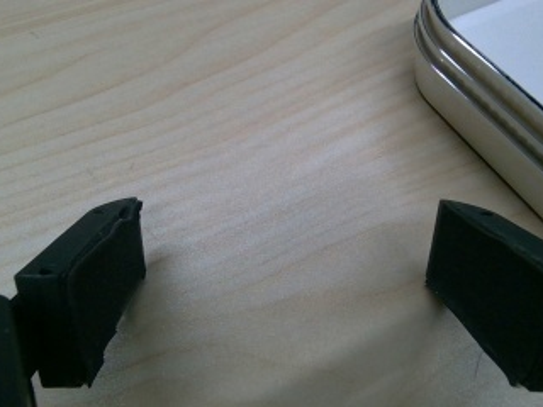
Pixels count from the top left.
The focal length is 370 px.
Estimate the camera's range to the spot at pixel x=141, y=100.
Close to 13.1 centimetres.
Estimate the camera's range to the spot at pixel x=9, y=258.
Close to 10.2 centimetres.
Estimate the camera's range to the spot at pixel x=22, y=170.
Close to 11.6 centimetres.
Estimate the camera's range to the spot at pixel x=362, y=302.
Close to 10.0 centimetres.
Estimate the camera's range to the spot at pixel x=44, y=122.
Close to 12.6 centimetres.
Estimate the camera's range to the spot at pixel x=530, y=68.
Close to 13.7 centimetres.
